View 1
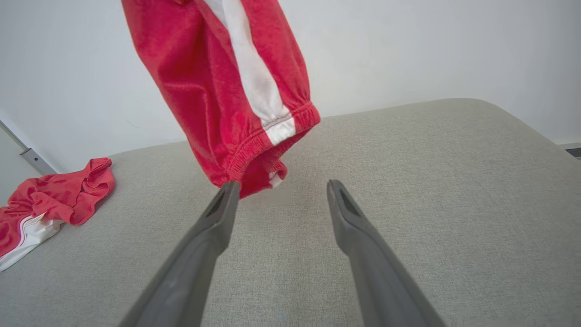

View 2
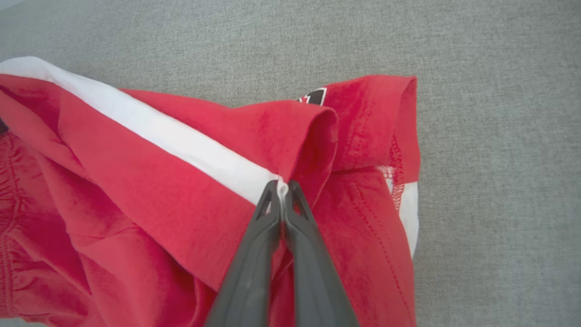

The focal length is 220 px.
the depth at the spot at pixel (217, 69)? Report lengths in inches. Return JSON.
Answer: {"estimate_in": 6.4}
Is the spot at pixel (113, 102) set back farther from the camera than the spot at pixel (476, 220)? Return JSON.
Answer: {"estimate": true}
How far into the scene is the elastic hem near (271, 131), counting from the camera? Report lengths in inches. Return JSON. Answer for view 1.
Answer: {"estimate_in": 5.6}
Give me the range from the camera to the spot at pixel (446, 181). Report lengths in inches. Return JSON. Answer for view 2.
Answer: {"estimate_in": 4.7}
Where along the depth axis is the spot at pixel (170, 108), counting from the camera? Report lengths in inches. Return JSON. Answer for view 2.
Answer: {"estimate_in": 5.3}
